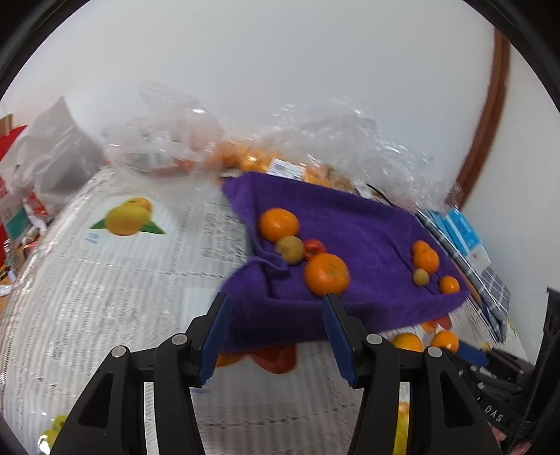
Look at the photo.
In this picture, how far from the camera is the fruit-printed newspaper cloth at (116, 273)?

5.7 inches

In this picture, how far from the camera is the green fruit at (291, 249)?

7.8 inches

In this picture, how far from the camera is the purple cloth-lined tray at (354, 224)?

12.6 inches

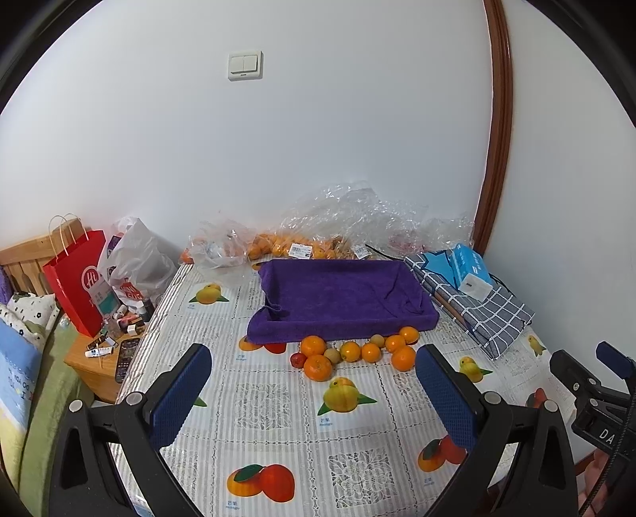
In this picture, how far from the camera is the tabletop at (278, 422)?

11.2 inches

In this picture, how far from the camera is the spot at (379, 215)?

26.5 inches

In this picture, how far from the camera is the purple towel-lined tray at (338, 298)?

20.0 inches

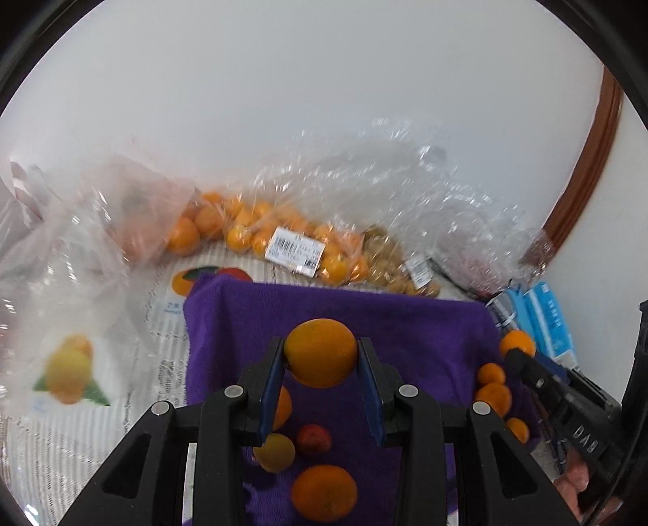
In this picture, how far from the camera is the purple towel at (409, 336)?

9.8 inches

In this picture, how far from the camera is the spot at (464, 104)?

9.9 inches

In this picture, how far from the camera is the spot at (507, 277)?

15.0 inches

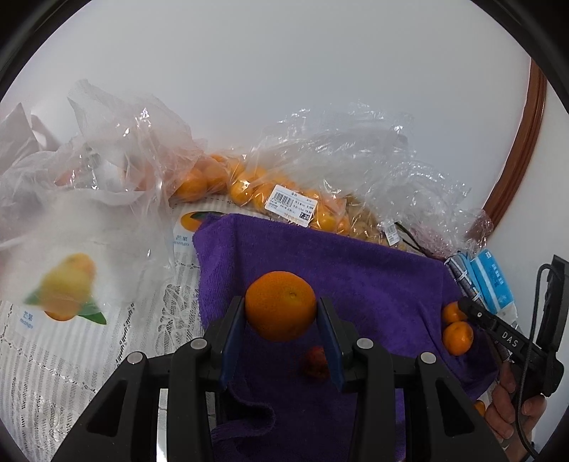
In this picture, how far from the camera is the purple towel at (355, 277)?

9.2 inches

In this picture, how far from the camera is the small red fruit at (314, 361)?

5.0 inches

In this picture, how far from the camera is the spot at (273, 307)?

4.1 inches

